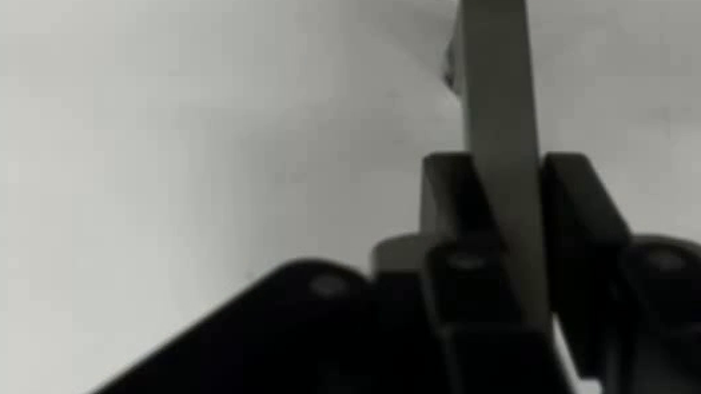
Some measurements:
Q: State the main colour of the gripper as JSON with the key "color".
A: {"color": "black"}
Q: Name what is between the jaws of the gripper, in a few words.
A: A long, flat grey bar
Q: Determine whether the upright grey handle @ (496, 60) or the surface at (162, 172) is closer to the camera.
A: The upright grey handle @ (496, 60).
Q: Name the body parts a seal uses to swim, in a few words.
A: Its flippers
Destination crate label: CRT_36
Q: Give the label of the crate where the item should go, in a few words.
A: CRT_36
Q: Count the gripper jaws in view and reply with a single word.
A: Two
